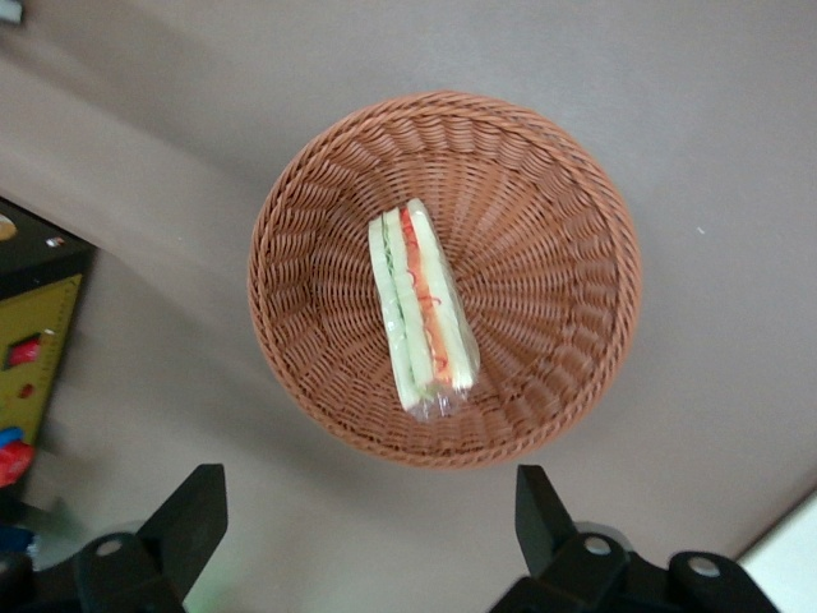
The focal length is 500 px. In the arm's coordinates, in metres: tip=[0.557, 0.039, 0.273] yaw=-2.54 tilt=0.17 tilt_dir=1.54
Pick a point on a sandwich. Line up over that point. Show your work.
Sandwich: pixel (423, 313)
Where the gripper would land: (419, 311)
Offset right in the image ≈ 0.002 m
Offset up in the image ≈ -0.002 m
Image right, in the arm's axes = (cos(yaw), sin(yaw)) = (cos(-2.54), sin(-2.54)) = (-0.824, -0.566)
Image up, in the arm's axes = (-sin(yaw), cos(yaw)) = (0.566, -0.824)
Move = offset right × image right + offset up × image up = 0.002 × (-0.824, -0.566) + (-0.002) × (0.566, -0.824) = (-0.003, 0.001) m
Goal = tip + move = (0.557, 0.039) + (-0.003, 0.001) = (0.554, 0.040) m
Distance to move = √((-0.003)² + 0.001²) = 0.003 m
Lined up before moving (within 0.02 m)? 0.003 < 0.02, so yes
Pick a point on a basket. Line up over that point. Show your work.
Basket: pixel (562, 231)
Where the gripper would land: (419, 311)
Offset right in the image ≈ 0.106 m
Offset up in the image ≈ 0.041 m
Image right, in the arm's axes = (cos(yaw), sin(yaw)) = (cos(-2.54), sin(-2.54)) = (-0.824, -0.566)
Image up, in the arm's axes = (-sin(yaw), cos(yaw)) = (0.566, -0.824)
Move = offset right × image right + offset up × image up = 0.106 × (-0.824, -0.566) + 0.041 × (0.566, -0.824) = (-0.064, -0.094) m
Goal = tip + move = (0.557, 0.039) + (-0.064, -0.094) = (0.493, -0.055) m
Distance to move = √((-0.064)² + (-0.094)²) = 0.114 m
Lined up before moving (within 0.02 m)? 0.114 ≥ 0.02, so no
